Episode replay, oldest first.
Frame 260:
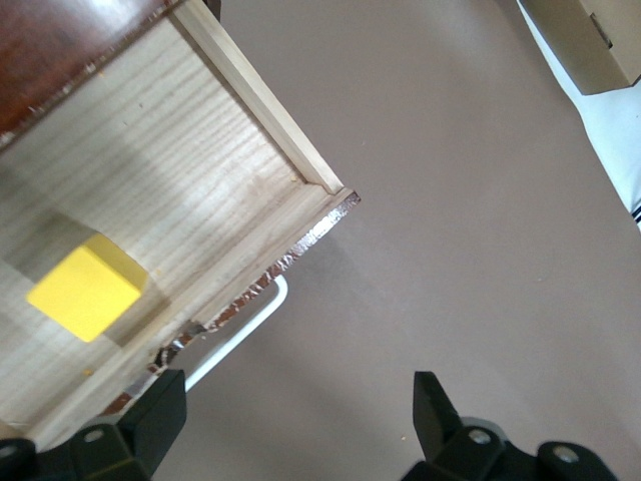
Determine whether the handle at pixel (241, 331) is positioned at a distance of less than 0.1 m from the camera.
no
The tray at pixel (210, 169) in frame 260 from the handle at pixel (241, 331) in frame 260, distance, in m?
I get 0.130 m.
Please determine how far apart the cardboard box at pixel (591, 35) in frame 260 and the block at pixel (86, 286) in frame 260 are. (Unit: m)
Around 0.596 m, point to point.
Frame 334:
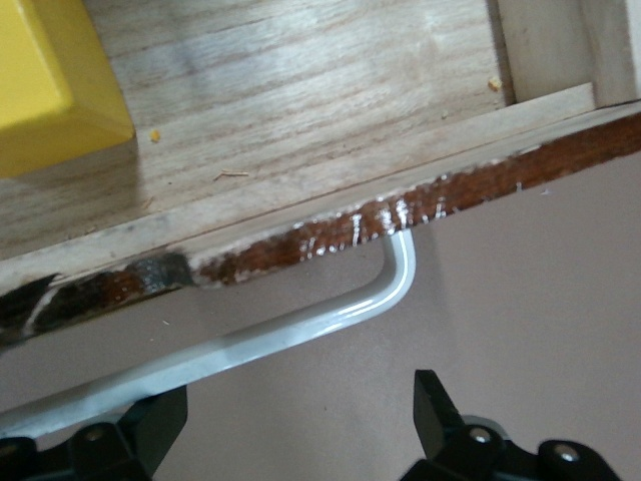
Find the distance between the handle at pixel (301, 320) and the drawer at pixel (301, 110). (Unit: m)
Straight line: 0.077 m.
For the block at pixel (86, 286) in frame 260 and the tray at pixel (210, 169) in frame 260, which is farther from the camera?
The more distant is the tray.
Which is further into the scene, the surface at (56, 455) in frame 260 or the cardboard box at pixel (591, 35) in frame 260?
I think the cardboard box at pixel (591, 35) in frame 260.
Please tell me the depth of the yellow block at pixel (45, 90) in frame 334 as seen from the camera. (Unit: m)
The yellow block at pixel (45, 90) in frame 334 sits about 0.090 m away.
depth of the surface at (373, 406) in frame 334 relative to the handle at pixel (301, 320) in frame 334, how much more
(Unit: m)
It's 0.156 m farther away.
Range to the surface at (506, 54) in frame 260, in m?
The camera is 0.496 m from the surface at (506, 54) in frame 260.
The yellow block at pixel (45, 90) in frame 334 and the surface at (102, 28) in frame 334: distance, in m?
About 0.056 m.
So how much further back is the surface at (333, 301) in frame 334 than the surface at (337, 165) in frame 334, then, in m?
0.023 m.
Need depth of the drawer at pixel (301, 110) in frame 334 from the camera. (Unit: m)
Approximately 0.145 m.
